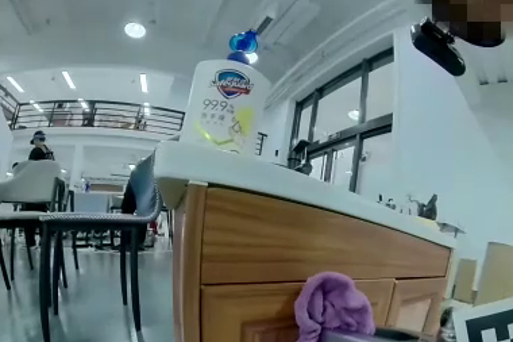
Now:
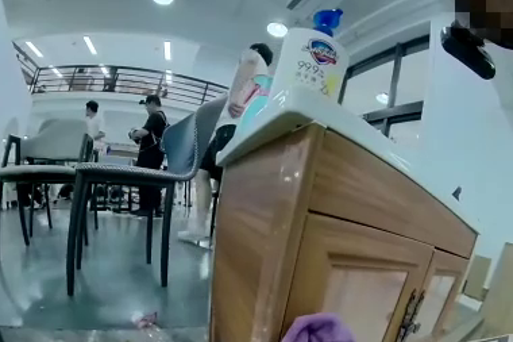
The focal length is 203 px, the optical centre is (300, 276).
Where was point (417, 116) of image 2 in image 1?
[388, 129]
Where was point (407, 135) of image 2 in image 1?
[378, 150]
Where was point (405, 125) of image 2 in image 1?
[377, 138]
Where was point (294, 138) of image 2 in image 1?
[184, 199]
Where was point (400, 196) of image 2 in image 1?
[333, 237]
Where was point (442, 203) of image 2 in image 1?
[395, 229]
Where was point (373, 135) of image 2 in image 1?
[286, 176]
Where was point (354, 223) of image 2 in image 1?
[271, 282]
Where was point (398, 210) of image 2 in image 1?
[334, 252]
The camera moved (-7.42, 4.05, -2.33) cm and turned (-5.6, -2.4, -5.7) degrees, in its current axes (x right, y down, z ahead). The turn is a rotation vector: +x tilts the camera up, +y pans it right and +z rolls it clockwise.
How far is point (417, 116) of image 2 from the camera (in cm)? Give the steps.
Match in image 1: (388, 129)
Lens distortion: too large to triangulate
Estimated depth ≈ 262.1 cm
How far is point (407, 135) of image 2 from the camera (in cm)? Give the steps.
Match in image 1: (378, 150)
Lens distortion: too large to triangulate
Estimated depth ≈ 288.2 cm
